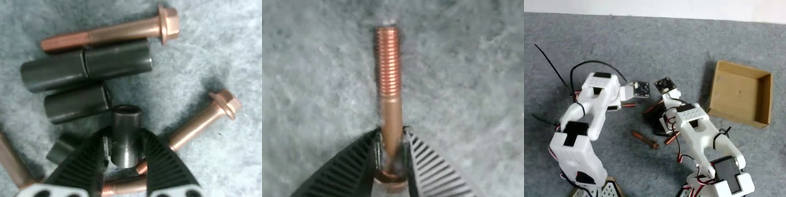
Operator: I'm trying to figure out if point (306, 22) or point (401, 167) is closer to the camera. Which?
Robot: point (306, 22)
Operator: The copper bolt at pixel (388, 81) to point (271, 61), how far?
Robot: 4.6 centimeters
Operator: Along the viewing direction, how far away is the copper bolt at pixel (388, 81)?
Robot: 9.5 centimeters
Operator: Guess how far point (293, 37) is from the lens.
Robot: 9.4 centimeters
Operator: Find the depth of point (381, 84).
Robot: 9.8 centimeters
